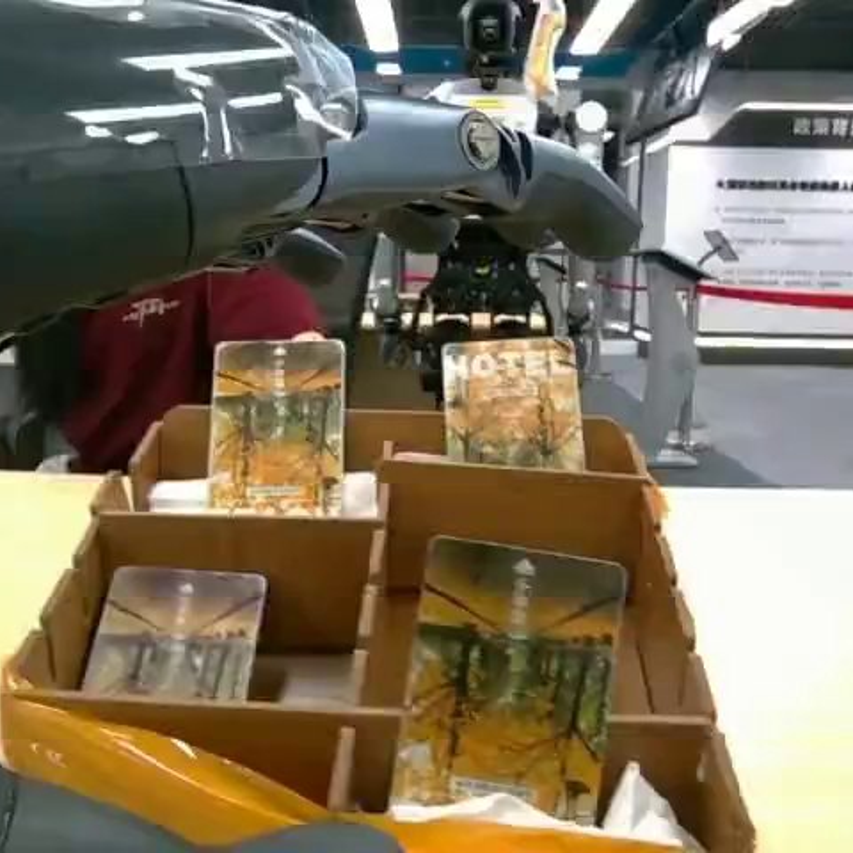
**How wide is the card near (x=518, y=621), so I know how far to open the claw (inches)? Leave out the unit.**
2.1

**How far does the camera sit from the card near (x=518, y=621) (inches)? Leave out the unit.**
8.0

